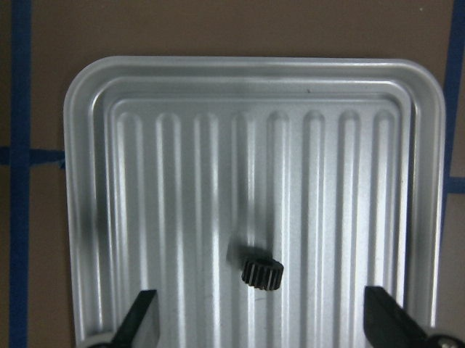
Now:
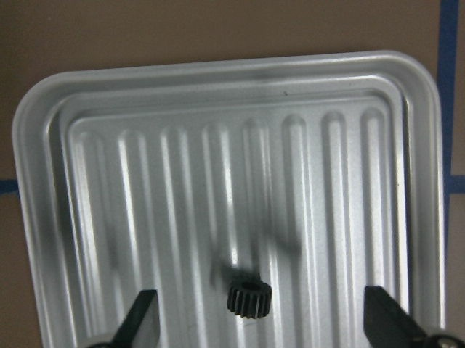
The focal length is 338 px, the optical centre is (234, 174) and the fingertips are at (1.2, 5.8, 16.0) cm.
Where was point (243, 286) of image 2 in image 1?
[257, 261]
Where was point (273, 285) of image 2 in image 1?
[284, 264]
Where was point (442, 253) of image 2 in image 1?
[437, 245]
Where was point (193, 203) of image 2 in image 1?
[218, 184]
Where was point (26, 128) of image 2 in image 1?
[75, 105]
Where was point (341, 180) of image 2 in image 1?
[351, 173]
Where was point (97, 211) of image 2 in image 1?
[131, 185]
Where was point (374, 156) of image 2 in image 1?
[383, 153]
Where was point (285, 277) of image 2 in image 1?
[295, 257]
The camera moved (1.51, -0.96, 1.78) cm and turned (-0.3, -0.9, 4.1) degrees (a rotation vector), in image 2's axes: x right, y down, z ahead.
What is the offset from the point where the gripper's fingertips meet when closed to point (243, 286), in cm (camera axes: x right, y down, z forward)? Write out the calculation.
Match in image 1: (257, 261)
Lens distortion: small
With the camera's turn undone = (257, 261) rotated by (0.3, 0.9, -4.1) degrees = (268, 257)
Shift in y = 257 - 286 = -29 px
Pixels from centre = 257 - 174 = 83 px
Depth = (focal length * move down - pixels from centre * move ahead) / shift = (338 * (-0.96) - 83 * 1.78) / (-29) = (-324.48 - 147.74) / (-29) = -472.22 / (-29) = 16.3 cm
Right of the camera = (x - centre x) * depth / focal length = (243 - 234) * 16.3 / 338 = 0.4 cm
Down from the camera = (y - centre y) * depth / focal length = (286 - 174) * 16.3 / 338 = 5.4 cm
Offset = (right, down, depth) - fingertips = (0.4, 5.4, 16.3) - (1.2, 5.8, 16.0) = (-0.8, -0.4, 0.3) cm
Between the fingers? yes
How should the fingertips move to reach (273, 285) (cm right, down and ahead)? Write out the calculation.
Match in image 1: (284, 264)
Lens distortion: small
With the camera's turn undone = (284, 264) rotated by (0.3, 0.9, -4.1) degrees = (296, 258)
Shift in y = 258 - 285 = -27 px
Pixels from centre = 258 - 174 = 84 px
Depth = (focal length * move down - pixels from centre * move ahead) / shift = (338 * (-0.96) - 84 * 1.78) / (-27) = (-324.48 - 149.52) / (-27) = -474 / (-27) = 17.6 cm
Right of the camera = (x - centre x) * depth / focal length = (273 - 234) * 17.6 / 338 = 2.0 cm
Down from the camera = (y - centre y) * depth / focal length = (285 - 174) * 17.6 / 338 = 5.8 cm
Offset = (right, down, depth) - fingertips = (2.0, 5.8, 17.6) - (1.2, 5.8, 16.0) = (0.8, 0.0, 1.6) cm
Between the fingers? no
